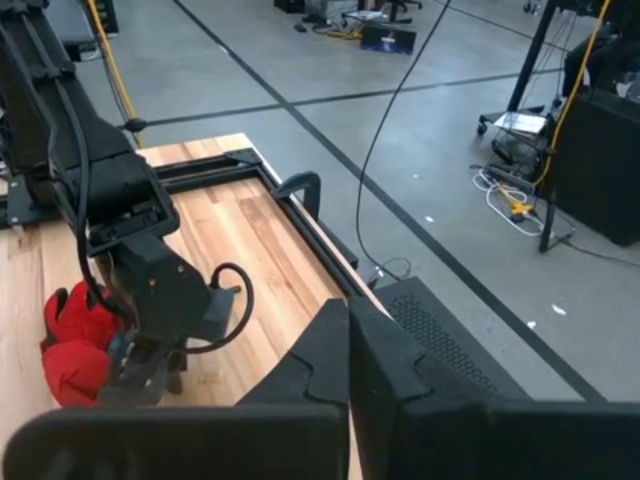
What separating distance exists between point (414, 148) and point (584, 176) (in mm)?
1002

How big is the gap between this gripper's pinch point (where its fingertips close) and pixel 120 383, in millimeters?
343

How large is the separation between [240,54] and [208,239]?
3.78 meters

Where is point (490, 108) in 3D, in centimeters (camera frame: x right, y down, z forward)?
(133.8, -103.6, 344.4)

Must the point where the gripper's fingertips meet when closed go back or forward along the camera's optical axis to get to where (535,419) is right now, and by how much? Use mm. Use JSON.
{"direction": "back", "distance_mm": 74}

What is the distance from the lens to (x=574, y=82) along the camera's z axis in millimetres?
2168

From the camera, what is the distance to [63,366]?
1.415 ft

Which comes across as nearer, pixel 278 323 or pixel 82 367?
pixel 82 367

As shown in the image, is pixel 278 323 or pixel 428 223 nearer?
pixel 278 323

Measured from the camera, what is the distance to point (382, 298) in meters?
0.86

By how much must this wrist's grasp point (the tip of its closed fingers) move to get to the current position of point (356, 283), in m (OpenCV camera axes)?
(0.047, 0.045, 0.530)

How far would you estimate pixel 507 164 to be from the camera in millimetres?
2733

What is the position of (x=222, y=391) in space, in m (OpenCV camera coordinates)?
(-0.116, 0.178, 0.502)

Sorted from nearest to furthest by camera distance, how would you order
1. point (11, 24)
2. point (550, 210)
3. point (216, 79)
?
point (11, 24) < point (550, 210) < point (216, 79)

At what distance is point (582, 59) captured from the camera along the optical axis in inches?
83.87

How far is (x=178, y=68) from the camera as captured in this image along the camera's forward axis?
11.986 feet

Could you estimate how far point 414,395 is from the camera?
0.201 feet

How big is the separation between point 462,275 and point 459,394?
199.4 cm

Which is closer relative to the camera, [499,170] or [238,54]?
[499,170]

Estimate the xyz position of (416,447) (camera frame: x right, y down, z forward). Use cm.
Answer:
(1.3, 2.8, 5.8)

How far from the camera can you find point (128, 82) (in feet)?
11.03

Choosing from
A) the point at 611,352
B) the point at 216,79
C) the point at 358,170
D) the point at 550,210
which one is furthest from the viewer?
the point at 216,79

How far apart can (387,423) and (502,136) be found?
3111 millimetres

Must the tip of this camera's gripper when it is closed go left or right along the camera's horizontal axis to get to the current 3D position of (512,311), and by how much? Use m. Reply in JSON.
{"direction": "right", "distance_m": 0.793}

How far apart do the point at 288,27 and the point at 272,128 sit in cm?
245.6

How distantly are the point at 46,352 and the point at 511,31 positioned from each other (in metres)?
6.08

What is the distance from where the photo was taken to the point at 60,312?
1.625ft
